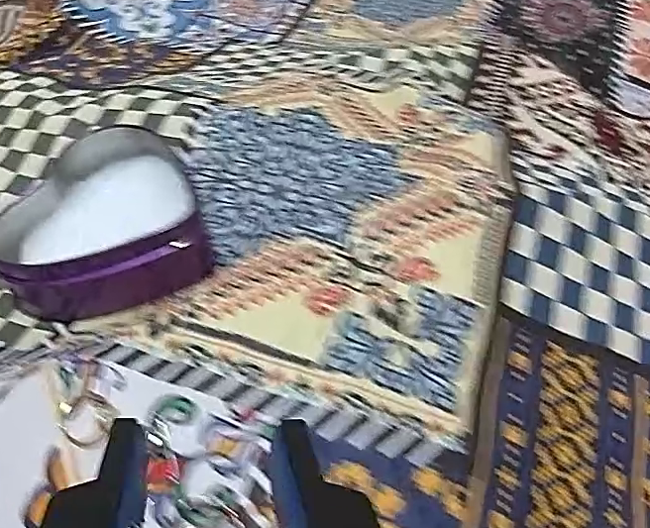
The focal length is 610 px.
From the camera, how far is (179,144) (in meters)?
0.32

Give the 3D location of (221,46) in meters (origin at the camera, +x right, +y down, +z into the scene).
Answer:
(-0.081, -0.183, 0.486)

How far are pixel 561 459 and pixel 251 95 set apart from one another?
260 mm

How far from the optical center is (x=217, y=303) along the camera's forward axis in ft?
0.74

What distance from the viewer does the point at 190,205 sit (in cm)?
24.3

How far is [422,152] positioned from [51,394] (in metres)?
0.22

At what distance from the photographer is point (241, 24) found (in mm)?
521

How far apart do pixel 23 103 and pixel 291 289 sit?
233 mm

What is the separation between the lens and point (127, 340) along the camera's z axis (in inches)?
8.41

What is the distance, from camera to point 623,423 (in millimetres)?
223

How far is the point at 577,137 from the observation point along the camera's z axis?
1.241 ft

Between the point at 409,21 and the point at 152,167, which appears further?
the point at 409,21

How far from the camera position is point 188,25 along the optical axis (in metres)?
0.51

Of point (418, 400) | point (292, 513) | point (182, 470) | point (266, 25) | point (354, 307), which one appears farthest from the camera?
point (266, 25)

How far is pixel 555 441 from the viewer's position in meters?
0.21

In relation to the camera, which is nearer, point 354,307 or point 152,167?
point 354,307

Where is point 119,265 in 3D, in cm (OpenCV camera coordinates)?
(-8.2, 0.1, 23.6)

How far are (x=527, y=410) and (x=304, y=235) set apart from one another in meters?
0.11

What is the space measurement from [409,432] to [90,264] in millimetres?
138

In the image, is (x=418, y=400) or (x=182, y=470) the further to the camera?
(x=418, y=400)

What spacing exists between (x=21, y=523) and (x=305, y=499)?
0.387 ft

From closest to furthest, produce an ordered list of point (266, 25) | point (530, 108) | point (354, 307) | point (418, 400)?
point (418, 400)
point (354, 307)
point (530, 108)
point (266, 25)

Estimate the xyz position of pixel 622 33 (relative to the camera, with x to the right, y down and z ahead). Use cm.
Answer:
(30.9, -22.8, 53.5)
